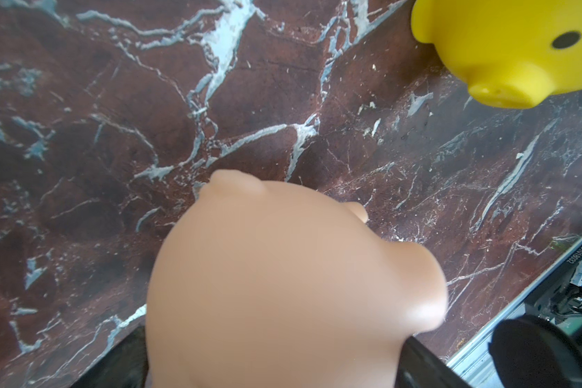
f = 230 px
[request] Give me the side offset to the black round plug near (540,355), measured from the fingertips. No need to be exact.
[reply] right: 4 inches
